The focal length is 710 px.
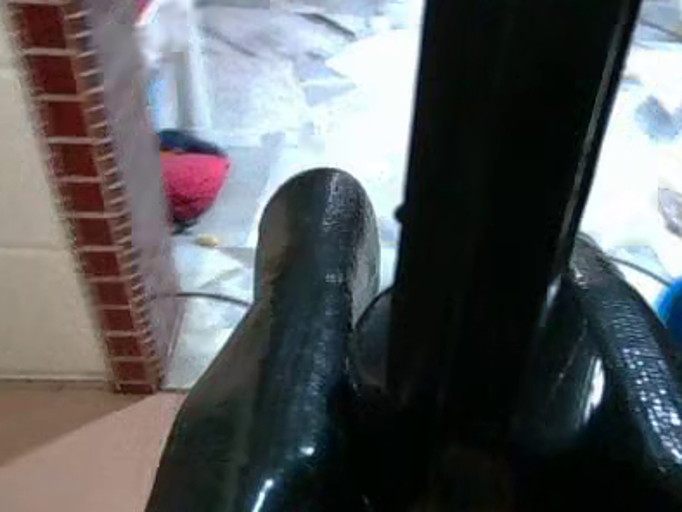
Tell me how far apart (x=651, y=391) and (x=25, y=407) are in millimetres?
1049

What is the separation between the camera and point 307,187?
0.097m

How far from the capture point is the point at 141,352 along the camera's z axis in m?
0.955

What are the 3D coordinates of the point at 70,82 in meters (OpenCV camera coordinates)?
(-0.262, -0.169, 0.691)

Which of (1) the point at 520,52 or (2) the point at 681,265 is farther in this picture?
(2) the point at 681,265

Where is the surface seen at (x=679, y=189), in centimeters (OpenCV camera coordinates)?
(63.4, -12.5, 128.5)

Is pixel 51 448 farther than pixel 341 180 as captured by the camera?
Yes

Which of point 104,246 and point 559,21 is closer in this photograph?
point 559,21

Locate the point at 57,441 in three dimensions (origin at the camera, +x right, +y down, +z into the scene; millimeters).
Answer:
(-366, 239, 952)

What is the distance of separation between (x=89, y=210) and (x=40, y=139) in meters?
0.095

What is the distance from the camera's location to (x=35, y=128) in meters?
0.736

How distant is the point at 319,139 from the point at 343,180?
141.7 centimetres

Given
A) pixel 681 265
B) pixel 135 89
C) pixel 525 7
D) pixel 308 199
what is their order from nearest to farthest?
pixel 525 7 < pixel 308 199 < pixel 135 89 < pixel 681 265

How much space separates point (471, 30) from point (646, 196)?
1461 millimetres

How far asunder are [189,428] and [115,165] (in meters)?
0.747

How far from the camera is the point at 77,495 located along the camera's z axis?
0.902 metres

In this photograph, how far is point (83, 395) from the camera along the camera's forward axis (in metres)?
1.004

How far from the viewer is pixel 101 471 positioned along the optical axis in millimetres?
925

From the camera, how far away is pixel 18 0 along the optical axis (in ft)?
2.101

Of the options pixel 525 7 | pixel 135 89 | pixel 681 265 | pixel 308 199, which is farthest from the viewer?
pixel 681 265

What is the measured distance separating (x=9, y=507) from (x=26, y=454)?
69 millimetres

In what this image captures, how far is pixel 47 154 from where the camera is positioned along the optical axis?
2.478ft

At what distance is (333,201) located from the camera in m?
0.093
